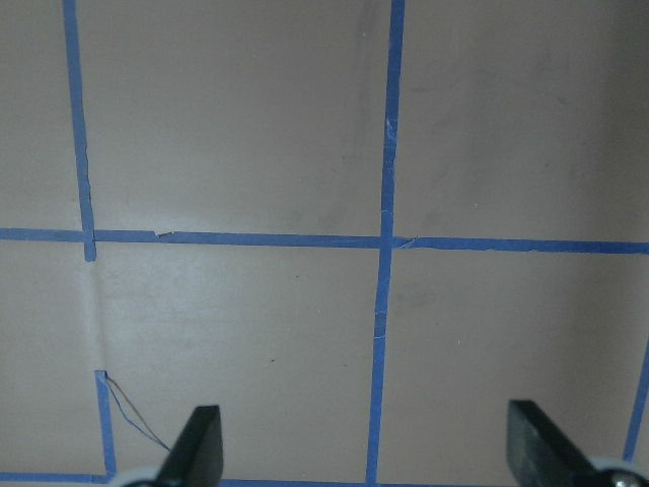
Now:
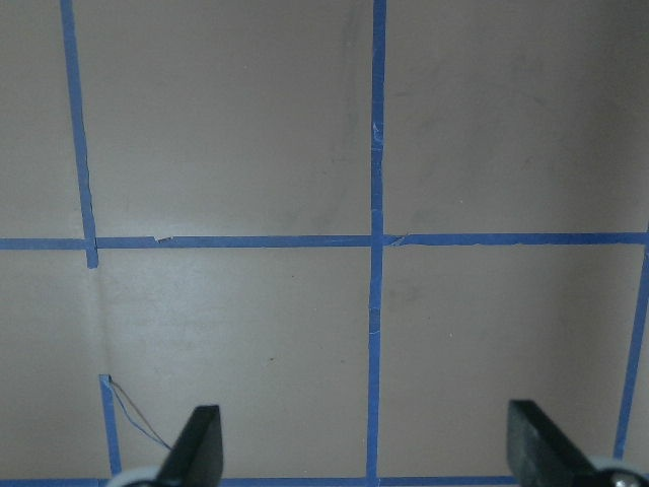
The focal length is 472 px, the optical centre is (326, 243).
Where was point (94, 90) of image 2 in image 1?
[95, 76]
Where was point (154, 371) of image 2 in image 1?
[152, 369]
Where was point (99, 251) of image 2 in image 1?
[97, 244]
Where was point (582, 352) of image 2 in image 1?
[594, 364]
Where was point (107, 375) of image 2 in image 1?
[103, 371]
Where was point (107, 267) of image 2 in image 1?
[106, 261]
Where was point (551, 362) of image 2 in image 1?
[561, 373]
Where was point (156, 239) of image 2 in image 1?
[157, 234]
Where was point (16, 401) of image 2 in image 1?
[10, 394]
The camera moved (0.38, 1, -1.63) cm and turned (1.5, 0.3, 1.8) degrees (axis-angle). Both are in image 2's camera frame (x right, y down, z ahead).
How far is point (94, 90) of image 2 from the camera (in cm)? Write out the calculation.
Same point in image 1: (95, 76)
Lens distortion: small
Without the rotation = (95, 76) rotated by (-1.5, -0.3, -1.8) degrees = (89, 97)
Shift in y = 97 - 90 = 7 px, too small to triangulate
Depth by eye ≈ 37.8 cm
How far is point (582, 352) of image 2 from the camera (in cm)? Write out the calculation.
Same point in image 1: (594, 364)
Lens distortion: small
Without the rotation = (594, 364) rotated by (-1.5, -0.3, -1.8) degrees = (596, 368)
Shift in y = 368 - 352 = 16 px
Pixels from centre = 368 - 243 = 125 px
Depth = (focal length × move down - pixels from centre × move ahead) / shift = (472 × 1 - 125 × (-1.63)) / 16 = (472 - (-203.75)) / 16 = 675.75 / 16 = 42.2 cm
